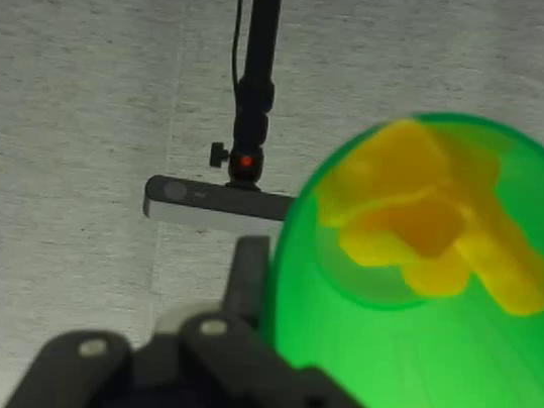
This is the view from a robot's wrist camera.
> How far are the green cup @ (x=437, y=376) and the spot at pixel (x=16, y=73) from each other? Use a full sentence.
A straight line from the green cup @ (x=437, y=376) to the spot at pixel (x=16, y=73) would be 105.8 centimetres long.
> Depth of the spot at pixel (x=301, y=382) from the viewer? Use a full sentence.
The distance from the camera to the spot at pixel (x=301, y=382) comes out to 9.9 centimetres.
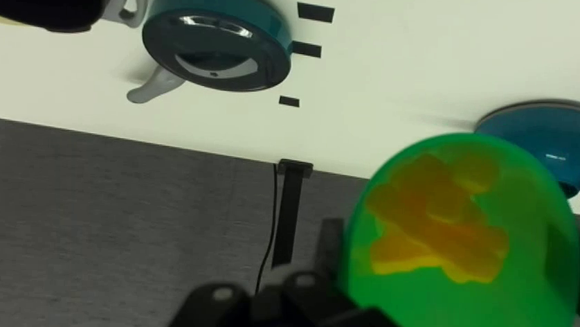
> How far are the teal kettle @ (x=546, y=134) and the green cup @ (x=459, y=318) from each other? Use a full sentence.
A straight line from the teal kettle @ (x=546, y=134) to the green cup @ (x=459, y=318) would be 37.2 centimetres long.
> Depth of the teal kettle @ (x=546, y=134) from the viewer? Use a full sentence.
The distance from the camera to the teal kettle @ (x=546, y=134) comes out to 45.8 centimetres.
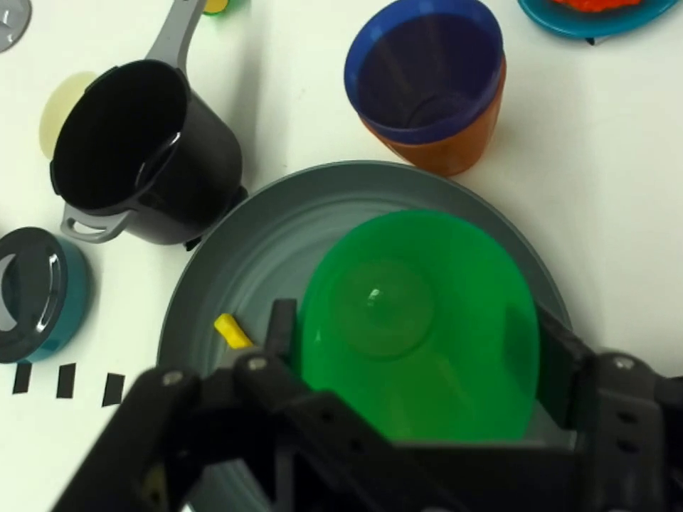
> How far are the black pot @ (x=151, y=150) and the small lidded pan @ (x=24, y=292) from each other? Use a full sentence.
A straight line from the black pot @ (x=151, y=150) to the small lidded pan @ (x=24, y=292) would be 15.0 centimetres long.
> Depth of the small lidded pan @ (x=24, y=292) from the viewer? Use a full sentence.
The distance from the camera to the small lidded pan @ (x=24, y=292) comes out to 39.3 centimetres.
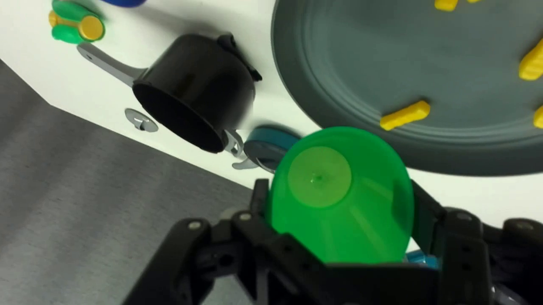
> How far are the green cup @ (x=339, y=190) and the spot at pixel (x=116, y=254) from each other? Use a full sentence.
A straight line from the green cup @ (x=339, y=190) to the spot at pixel (x=116, y=254) would be 125.6 centimetres long.
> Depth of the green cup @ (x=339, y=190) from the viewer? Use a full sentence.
The distance from the camera to the green cup @ (x=339, y=190) comes out to 15.7 centimetres.
